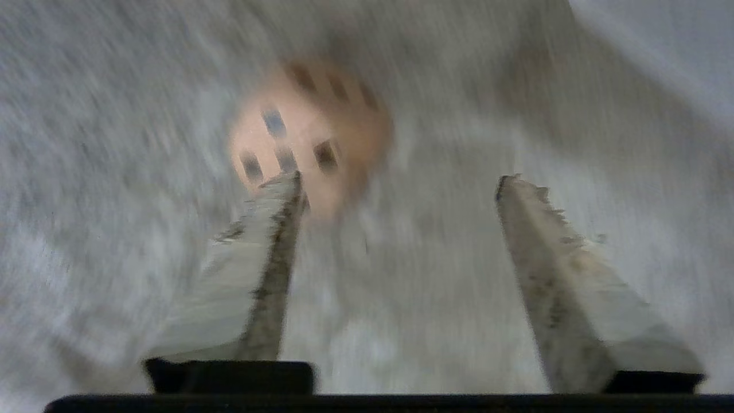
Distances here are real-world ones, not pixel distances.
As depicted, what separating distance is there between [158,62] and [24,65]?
0.10 m

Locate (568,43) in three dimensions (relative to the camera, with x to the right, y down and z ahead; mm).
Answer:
(80, -66, 146)

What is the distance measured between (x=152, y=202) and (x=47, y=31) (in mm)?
107

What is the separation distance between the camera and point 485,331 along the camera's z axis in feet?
0.73

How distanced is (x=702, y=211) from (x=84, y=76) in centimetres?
32.4

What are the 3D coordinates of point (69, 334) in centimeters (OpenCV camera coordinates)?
(-28.0, 11.7, 34.1)

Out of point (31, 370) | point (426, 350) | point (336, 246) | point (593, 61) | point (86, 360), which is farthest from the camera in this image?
point (31, 370)

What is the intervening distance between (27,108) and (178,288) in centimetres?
14.9

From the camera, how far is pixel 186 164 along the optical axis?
8.63 inches

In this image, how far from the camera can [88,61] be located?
0.667ft

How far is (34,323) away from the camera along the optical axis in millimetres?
347

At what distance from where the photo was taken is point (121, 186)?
0.24 metres

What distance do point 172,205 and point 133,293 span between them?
104 mm

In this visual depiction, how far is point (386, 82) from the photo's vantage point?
0.17m

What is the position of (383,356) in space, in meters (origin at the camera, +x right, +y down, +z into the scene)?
(0.009, 0.101, 0.253)

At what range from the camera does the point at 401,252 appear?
211 millimetres

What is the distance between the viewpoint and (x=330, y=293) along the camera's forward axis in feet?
0.78

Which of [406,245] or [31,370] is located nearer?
[406,245]

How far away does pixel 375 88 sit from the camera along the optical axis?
0.17m

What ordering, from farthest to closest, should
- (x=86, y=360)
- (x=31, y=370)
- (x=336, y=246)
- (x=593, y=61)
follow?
(x=31, y=370), (x=86, y=360), (x=336, y=246), (x=593, y=61)

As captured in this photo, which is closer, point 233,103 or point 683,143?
point 683,143

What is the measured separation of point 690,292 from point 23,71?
0.39 metres

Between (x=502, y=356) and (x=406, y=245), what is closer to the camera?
(x=406, y=245)
